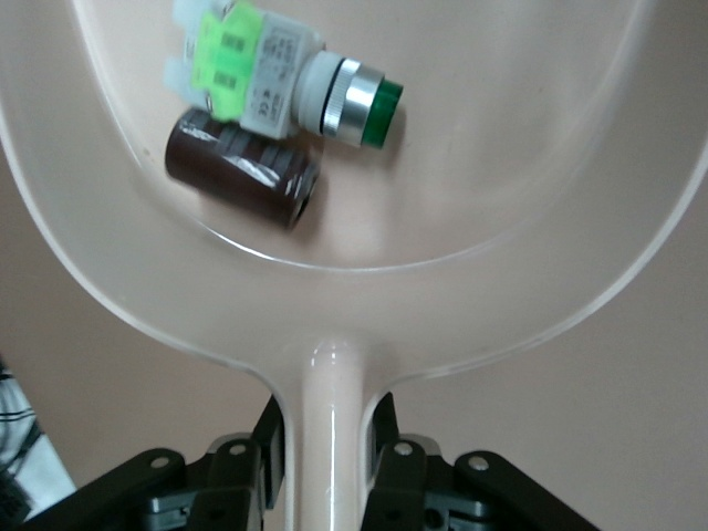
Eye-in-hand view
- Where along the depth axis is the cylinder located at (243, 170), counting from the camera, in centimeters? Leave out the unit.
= 17.5
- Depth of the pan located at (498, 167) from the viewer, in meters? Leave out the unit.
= 0.181
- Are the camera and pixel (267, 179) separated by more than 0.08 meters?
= Yes
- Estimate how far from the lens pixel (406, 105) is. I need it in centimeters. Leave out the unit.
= 18.2
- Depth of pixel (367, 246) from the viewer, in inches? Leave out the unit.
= 7.6
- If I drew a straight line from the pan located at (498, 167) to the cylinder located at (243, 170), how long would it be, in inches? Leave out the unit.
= 4.2
